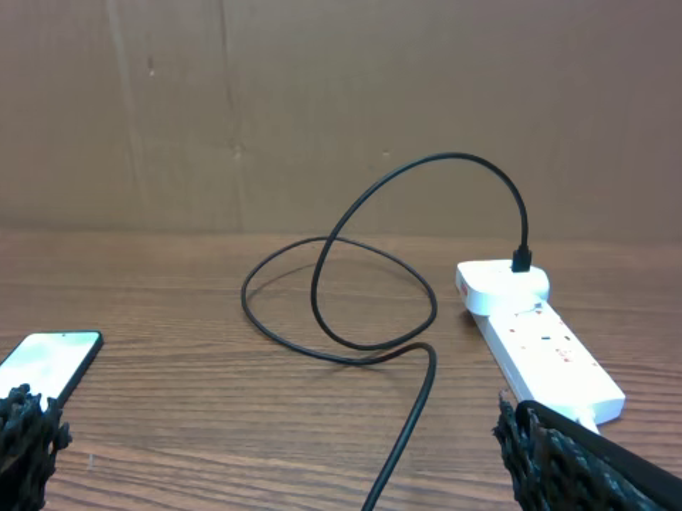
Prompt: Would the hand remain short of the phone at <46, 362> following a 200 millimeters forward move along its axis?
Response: Yes.

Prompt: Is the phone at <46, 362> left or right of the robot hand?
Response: Left.

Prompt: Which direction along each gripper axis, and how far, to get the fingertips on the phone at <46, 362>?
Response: Left: 208 millimeters, down: 177 millimeters and forward: 245 millimeters.

